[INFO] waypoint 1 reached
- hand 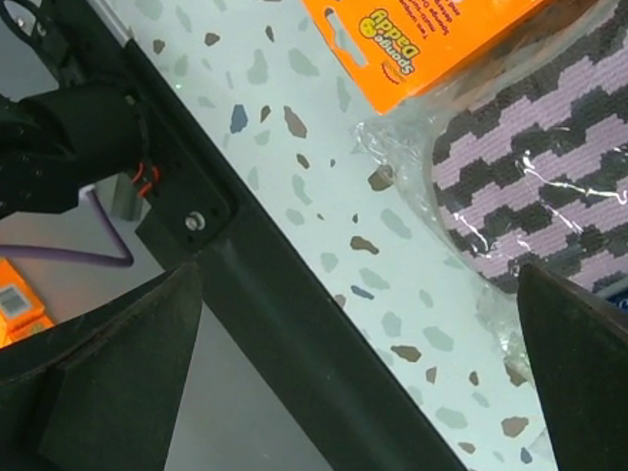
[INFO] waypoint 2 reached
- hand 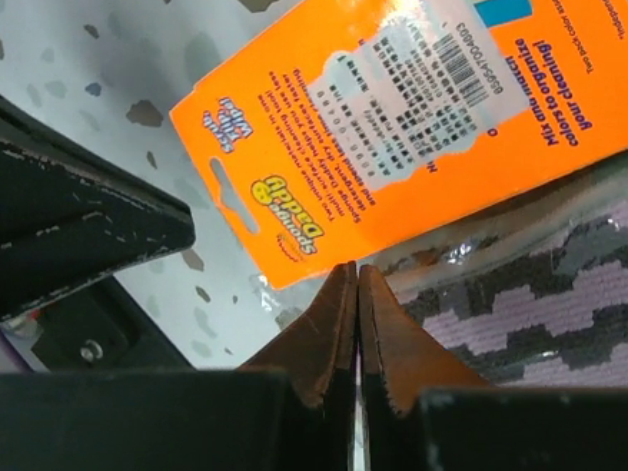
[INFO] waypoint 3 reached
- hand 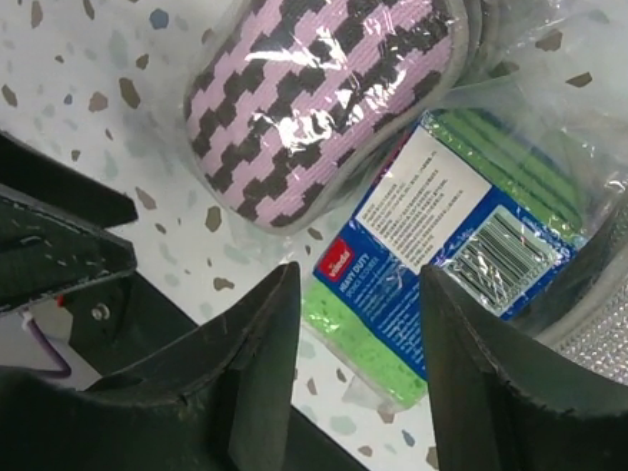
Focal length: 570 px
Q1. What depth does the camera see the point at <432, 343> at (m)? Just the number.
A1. 0.118

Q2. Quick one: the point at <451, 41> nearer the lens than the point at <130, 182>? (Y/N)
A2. Y

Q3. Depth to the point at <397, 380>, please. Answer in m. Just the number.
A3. 0.252

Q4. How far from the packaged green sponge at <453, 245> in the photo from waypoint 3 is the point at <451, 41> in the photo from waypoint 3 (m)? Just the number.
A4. 0.076

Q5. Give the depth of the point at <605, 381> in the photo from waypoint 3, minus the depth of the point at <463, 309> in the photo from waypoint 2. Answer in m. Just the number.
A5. -0.081

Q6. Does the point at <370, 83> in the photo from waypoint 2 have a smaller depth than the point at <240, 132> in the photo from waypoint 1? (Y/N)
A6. Y

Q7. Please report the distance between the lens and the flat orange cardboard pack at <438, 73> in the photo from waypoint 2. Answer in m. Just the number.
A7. 0.130

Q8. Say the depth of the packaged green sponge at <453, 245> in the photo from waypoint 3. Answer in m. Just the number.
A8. 0.211

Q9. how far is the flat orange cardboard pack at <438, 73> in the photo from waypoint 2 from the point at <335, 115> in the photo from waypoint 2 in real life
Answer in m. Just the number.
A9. 0.031

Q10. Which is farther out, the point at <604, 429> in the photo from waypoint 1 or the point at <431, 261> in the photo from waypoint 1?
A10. point at <431, 261> in the photo from waypoint 1

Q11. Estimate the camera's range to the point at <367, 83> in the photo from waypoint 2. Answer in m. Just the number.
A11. 0.141

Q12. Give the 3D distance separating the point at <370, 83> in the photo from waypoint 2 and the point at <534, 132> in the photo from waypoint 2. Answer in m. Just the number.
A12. 0.042

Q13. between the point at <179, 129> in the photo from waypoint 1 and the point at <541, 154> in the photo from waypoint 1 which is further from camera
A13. point at <179, 129> in the photo from waypoint 1

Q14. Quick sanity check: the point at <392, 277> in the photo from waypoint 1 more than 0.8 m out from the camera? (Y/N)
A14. N

